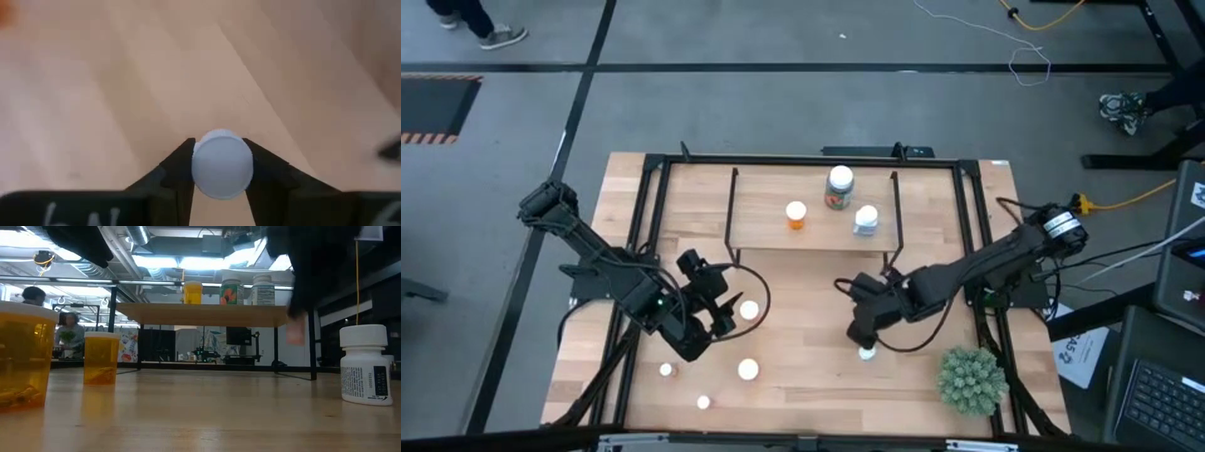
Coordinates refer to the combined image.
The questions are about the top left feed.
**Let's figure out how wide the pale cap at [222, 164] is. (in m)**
0.025 m

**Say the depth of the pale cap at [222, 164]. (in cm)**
8.0 cm

